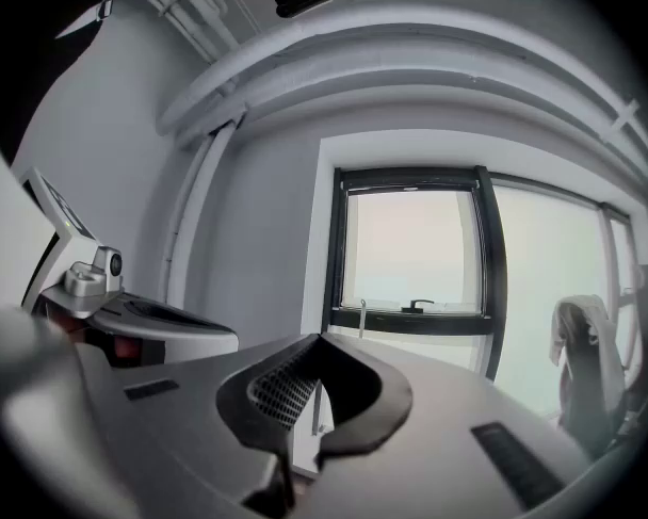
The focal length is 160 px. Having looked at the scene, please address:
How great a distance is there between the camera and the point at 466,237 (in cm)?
74.0

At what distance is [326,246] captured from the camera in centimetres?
85.8

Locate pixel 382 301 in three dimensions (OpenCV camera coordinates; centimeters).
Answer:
(32.5, 23.3, 85.8)

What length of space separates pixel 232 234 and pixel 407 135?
1.04m

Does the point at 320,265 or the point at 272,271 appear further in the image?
the point at 320,265

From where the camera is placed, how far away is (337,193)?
3.041 feet

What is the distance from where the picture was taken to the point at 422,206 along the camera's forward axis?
854 millimetres

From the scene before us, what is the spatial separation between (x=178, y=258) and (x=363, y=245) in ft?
3.32

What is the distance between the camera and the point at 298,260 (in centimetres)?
64.2

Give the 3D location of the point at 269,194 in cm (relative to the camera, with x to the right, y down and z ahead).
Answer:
(-28.1, -33.3, 76.6)

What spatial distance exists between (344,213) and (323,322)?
628 millimetres

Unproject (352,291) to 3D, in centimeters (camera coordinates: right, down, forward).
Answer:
(16.5, 18.8, 92.3)

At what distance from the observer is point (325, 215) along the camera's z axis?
0.82 metres

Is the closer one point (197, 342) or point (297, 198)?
point (197, 342)

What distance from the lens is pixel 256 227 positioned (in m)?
0.75

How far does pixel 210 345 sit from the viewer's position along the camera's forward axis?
8.6 cm

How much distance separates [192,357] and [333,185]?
1.01 m

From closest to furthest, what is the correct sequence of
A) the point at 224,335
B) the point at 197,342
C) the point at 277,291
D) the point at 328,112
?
the point at 197,342, the point at 224,335, the point at 277,291, the point at 328,112

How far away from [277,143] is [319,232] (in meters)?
0.64

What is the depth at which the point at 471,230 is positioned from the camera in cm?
73.1

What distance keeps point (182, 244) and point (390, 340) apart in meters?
1.20

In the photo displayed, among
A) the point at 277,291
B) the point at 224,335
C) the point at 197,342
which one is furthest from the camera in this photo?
the point at 277,291
